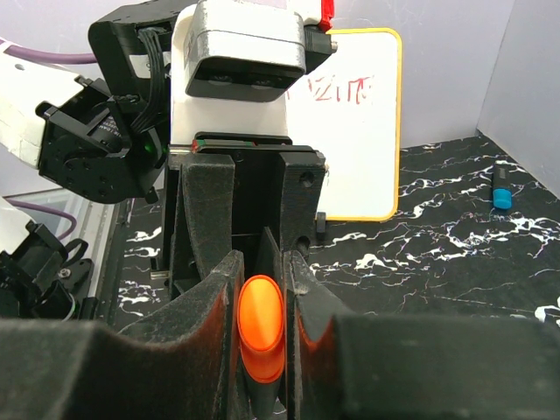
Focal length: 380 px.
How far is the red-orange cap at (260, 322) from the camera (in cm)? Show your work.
Actual size ≈ 3.3 cm
Opposite edges: (260, 275), (262, 382)
Size in the image = √((262 − 260)² + (382 − 275)²) = 107 px
Depth = focal length × actual size / size in the image = 380 × 3.3 / 107 = 11.7 cm
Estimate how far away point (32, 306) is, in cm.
42.5
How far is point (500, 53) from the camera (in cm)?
69.9
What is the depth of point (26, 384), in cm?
3.0
